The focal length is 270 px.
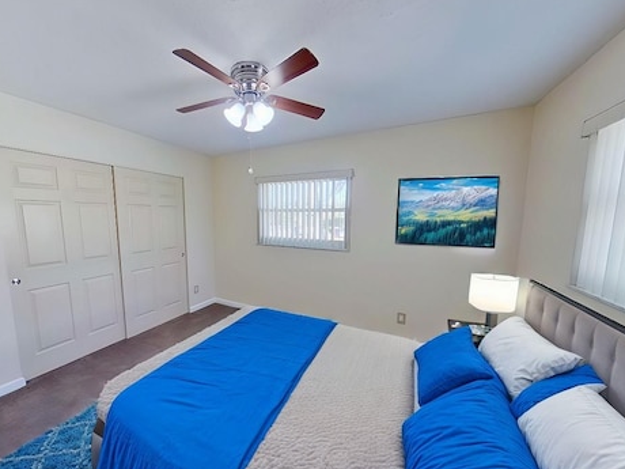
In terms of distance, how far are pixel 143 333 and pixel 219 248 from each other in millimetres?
1606

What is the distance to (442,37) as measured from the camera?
162cm

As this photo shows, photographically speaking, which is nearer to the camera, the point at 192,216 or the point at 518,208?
the point at 518,208

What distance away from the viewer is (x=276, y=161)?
3.60 m

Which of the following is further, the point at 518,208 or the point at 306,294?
the point at 306,294

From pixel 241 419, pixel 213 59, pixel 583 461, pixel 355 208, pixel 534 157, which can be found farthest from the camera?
pixel 355 208

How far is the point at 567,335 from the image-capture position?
1.63m

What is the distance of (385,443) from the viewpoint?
111cm

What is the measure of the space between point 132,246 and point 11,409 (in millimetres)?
1686

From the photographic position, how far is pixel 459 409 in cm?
113

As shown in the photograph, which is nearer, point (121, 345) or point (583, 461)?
point (583, 461)

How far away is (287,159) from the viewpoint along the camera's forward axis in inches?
140

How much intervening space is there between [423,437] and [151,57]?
2284mm

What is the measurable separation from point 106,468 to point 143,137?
9.93 feet

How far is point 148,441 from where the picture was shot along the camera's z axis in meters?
1.00

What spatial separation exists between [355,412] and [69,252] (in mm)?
2778

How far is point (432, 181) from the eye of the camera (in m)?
2.97

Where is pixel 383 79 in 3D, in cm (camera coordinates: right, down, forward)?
(45, -106, 203)

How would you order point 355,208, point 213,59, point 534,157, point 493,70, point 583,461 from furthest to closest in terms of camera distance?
point 355,208
point 534,157
point 493,70
point 213,59
point 583,461

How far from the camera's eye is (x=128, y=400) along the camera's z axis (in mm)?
1153

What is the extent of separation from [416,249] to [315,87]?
1908 millimetres

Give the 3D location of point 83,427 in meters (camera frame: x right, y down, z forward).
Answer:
(-1.56, 1.31, 1.59)

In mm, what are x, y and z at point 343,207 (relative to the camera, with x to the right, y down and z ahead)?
(295, -314, 3356)
